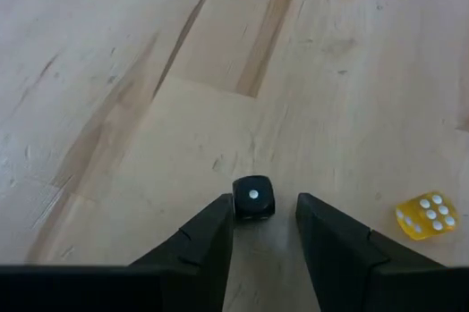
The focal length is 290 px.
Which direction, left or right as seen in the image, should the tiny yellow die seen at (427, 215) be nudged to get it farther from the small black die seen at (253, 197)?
right
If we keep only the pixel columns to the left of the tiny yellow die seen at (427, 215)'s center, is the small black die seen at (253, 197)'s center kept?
yes
